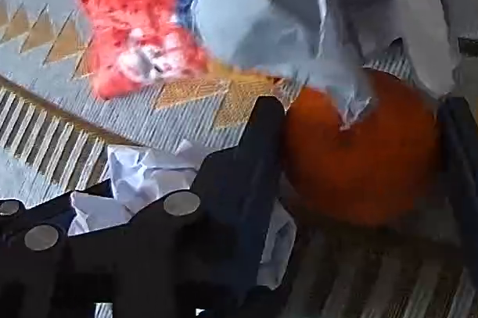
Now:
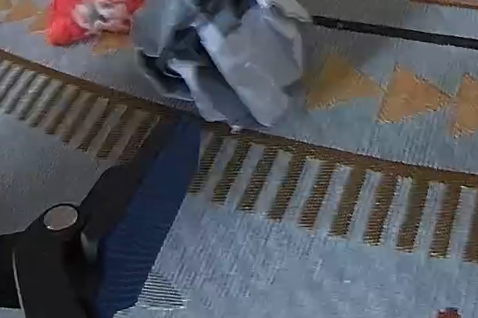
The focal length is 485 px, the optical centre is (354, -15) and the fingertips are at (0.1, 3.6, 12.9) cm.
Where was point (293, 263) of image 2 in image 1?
out of view
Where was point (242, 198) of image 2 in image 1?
out of view
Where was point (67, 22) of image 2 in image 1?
[114, 74]
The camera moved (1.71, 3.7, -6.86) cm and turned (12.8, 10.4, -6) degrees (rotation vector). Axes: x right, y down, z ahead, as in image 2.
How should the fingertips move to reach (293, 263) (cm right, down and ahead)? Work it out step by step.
Same point in image 1: out of view, so can't triangulate
Depth by eye ≈ 13.2 cm
Right of the camera ≈ -1.9 cm
Down from the camera ≈ 8.6 cm
From the fingertips = (right, down, depth) − fingertips = (-1.9, 8.6, 13.2) − (0.1, 3.6, 12.9) = (-2.0, 5.0, 0.3) cm
Would the fingertips close on that exact spot? no
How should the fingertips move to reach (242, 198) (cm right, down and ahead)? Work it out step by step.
Same point in image 1: out of view, so can't triangulate
Depth by eye ≈ 15.0 cm
Right of the camera ≈ -3.8 cm
Down from the camera ≈ 7.2 cm
From the fingertips = (right, down, depth) − fingertips = (-3.8, 7.2, 15.0) − (0.1, 3.6, 12.9) = (-3.9, 3.6, 2.1) cm
Would the fingertips close on that exact spot? no
